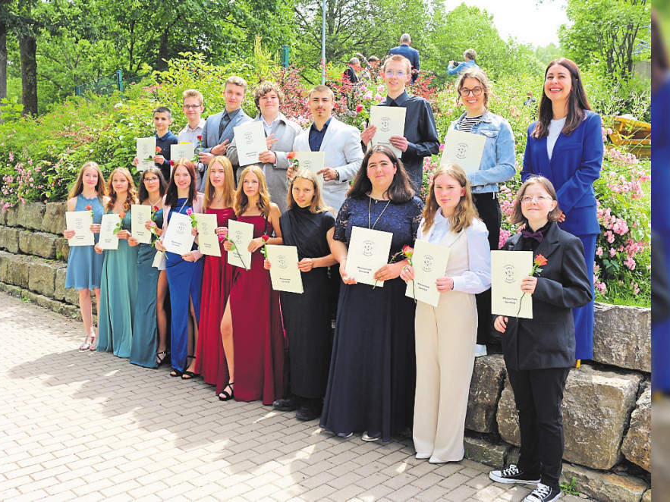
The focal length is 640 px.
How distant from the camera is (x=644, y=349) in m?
4.29

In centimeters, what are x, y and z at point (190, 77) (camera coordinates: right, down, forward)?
(-257, -309, 1134)

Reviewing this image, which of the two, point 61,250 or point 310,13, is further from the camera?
point 310,13

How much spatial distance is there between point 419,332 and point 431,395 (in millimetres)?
476

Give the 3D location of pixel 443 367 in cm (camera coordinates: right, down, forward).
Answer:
(78, 84, 469)

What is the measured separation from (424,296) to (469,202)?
745mm

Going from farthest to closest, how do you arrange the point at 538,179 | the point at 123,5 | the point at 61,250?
the point at 123,5, the point at 61,250, the point at 538,179

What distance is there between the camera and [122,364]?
7.48 meters

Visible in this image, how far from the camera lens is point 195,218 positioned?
21.5 feet

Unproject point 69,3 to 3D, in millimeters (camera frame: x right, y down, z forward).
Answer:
(-9258, -8640, 21979)

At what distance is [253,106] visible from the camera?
33.0 feet

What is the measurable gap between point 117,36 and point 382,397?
19.8 m

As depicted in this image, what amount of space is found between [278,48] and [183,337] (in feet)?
64.7

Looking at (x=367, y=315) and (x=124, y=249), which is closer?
(x=367, y=315)

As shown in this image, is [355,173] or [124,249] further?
[124,249]

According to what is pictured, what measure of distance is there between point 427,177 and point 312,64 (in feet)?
91.5

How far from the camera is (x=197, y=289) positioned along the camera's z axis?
22.5ft

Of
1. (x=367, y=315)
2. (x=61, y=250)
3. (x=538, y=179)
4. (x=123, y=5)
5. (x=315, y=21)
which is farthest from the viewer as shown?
(x=315, y=21)

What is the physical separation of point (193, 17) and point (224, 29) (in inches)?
48.5

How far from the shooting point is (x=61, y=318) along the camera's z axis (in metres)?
10.0

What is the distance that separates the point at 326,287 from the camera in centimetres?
574

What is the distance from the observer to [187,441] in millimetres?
5141

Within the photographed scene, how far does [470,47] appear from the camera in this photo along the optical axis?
44.3 metres
